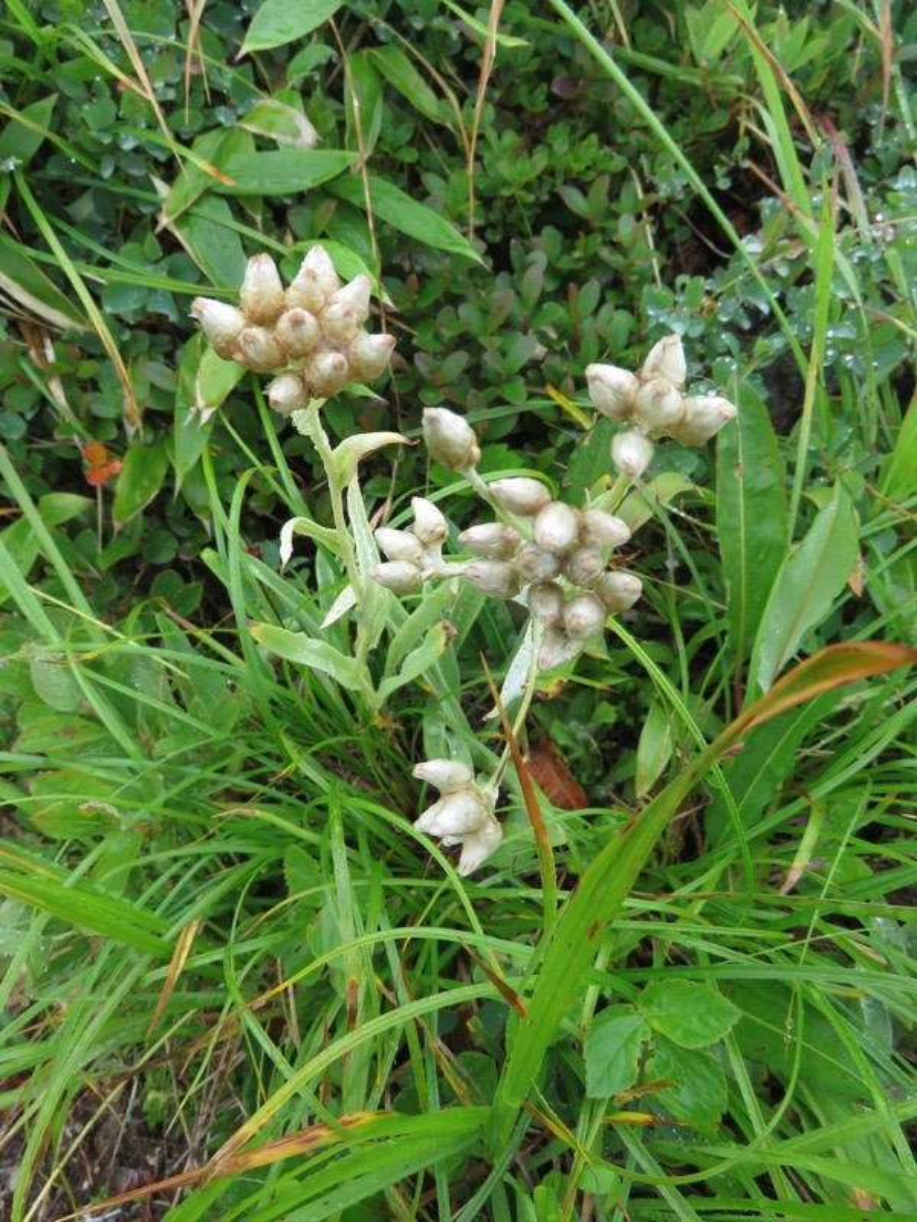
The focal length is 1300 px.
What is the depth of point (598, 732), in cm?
26.7
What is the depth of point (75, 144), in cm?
26.8
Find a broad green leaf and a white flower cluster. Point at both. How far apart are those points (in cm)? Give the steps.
Broad green leaf: pixel (751, 518), depth ≈ 24.2 cm
White flower cluster: pixel (298, 330), depth ≈ 18.4 cm
Difference across the image ≈ 8.0 cm
Depth difference = 24.2 - 18.4 = 5.8 cm
Straight-line distance = sqrt(difference across the image^2 + depth difference^2) = sqrt(8.0^2 + 5.8^2) = 9.9 cm
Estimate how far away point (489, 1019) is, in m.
0.23
